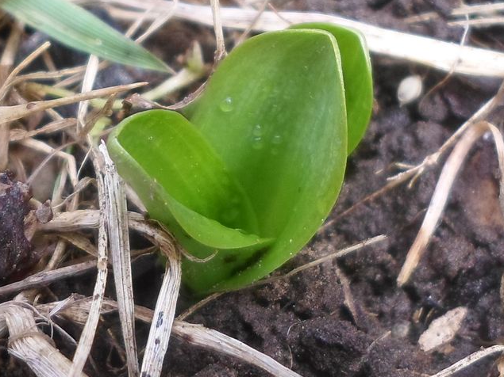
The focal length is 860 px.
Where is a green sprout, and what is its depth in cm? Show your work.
Location: (252, 152)
Edges: (176, 239), (356, 32)
Size in the image = sqrt((356 - 176)**2 + (239 - 32)**2) = 274 px
Actual size ~ 3.5 cm
Depth = focal length * actual size / size in the image = 860 * 3.5 / 274 = 11.0 cm
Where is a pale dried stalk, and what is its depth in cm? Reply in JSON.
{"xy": [417, 49], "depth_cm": 13.3}
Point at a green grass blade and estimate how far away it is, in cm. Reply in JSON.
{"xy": [72, 24], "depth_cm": 13.4}
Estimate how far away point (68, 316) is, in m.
0.107
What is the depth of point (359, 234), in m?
0.124
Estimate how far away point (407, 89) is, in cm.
13.3
